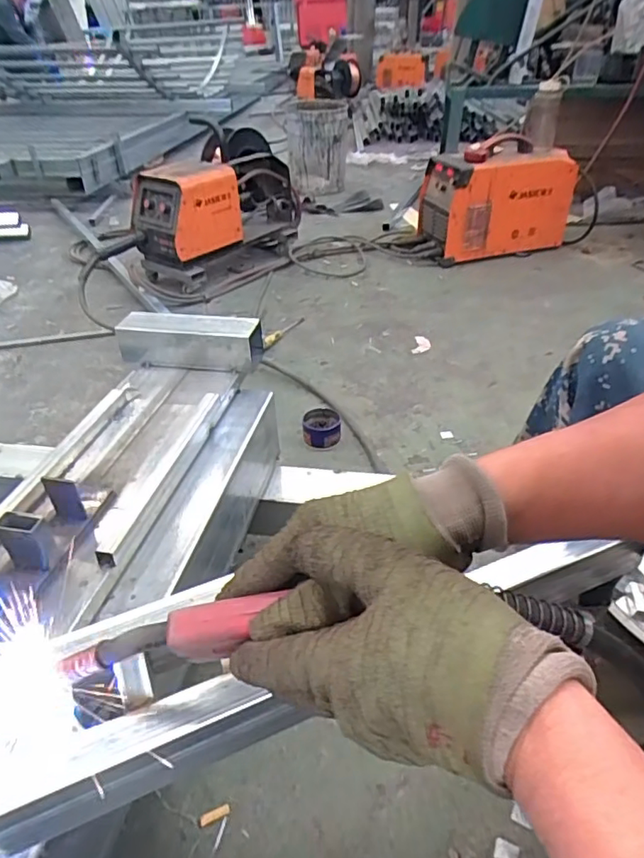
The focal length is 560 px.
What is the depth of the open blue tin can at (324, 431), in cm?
115.1
